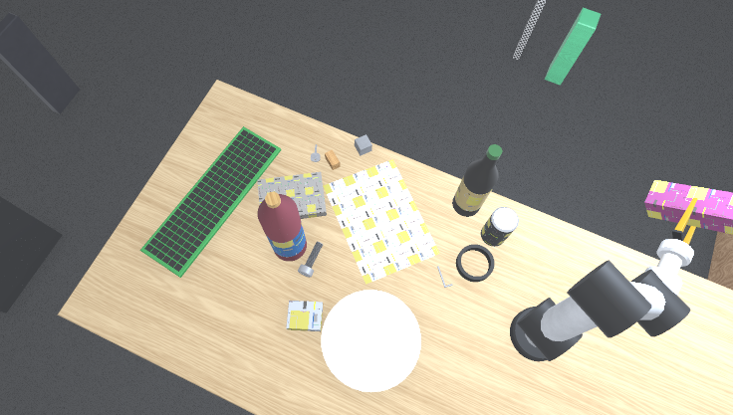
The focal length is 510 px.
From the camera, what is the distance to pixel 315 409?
3.863 feet

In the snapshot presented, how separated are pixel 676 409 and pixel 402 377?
2.122 feet

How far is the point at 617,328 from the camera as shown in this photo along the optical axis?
0.90 metres

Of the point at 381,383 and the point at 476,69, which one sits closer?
the point at 381,383

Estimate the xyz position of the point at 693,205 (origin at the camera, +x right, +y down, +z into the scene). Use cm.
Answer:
(73.3, -0.4, 114.9)

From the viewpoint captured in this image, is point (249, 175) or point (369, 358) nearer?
point (369, 358)

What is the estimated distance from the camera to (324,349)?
1.21 meters

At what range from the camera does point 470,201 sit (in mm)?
1274

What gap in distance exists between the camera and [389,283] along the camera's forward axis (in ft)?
4.24

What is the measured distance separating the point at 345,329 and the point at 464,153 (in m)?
1.42

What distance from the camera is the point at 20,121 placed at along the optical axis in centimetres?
244.9

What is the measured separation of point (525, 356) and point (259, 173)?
82.4cm

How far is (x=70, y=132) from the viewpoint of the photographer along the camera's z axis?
243.4 cm

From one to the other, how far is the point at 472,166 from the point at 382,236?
0.30 metres

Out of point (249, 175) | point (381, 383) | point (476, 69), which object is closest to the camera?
point (381, 383)

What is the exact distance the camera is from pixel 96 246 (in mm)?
2227

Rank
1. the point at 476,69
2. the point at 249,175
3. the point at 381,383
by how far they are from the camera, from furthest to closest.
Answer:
the point at 476,69 > the point at 249,175 > the point at 381,383

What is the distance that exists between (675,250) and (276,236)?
2.860 ft

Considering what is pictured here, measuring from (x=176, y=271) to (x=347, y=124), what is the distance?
1389 millimetres

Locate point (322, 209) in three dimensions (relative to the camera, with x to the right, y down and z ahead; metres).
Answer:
(-0.116, 0.005, 1.334)

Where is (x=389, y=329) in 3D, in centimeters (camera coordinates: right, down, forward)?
(5.7, 30.0, 124.6)

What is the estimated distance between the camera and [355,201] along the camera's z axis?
1.38m
